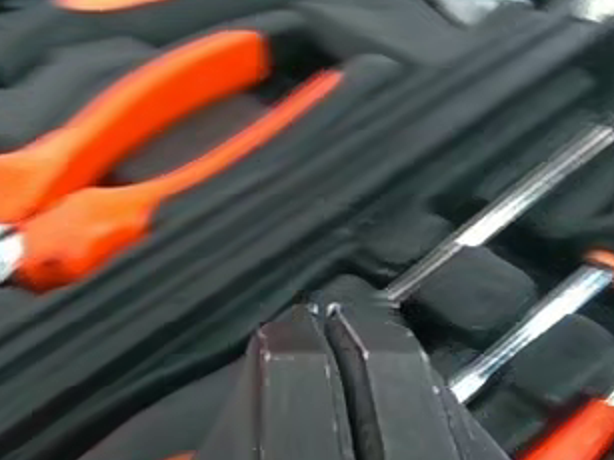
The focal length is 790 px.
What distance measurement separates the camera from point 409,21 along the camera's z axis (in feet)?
0.712

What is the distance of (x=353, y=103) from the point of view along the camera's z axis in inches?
7.24

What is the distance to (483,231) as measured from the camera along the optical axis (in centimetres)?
16.2

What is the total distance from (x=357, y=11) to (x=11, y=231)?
11.3cm

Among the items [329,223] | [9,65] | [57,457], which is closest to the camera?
[57,457]

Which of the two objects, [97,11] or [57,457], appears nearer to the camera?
[57,457]

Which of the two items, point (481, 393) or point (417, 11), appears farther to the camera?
point (417, 11)

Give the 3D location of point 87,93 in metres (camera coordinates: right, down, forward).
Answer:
(-0.052, -0.033, 0.189)

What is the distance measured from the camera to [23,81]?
197mm

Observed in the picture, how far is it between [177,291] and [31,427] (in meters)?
0.035

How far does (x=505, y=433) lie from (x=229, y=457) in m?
0.084

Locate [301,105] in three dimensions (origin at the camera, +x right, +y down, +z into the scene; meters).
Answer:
(-0.001, -0.028, 0.183)

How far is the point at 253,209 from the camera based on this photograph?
0.508 feet

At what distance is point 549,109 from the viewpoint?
0.623 feet

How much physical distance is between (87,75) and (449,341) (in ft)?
0.362

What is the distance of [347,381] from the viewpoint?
0.068 m

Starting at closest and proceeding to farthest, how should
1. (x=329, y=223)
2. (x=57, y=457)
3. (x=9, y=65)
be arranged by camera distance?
(x=57, y=457) < (x=329, y=223) < (x=9, y=65)

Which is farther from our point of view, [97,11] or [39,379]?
[97,11]

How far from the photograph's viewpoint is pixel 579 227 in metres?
0.166

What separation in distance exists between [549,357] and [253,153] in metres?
0.073

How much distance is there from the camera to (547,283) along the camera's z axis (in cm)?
16.1

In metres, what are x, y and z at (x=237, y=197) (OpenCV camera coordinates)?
(-0.014, -0.006, 0.158)

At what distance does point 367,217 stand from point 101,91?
0.073m
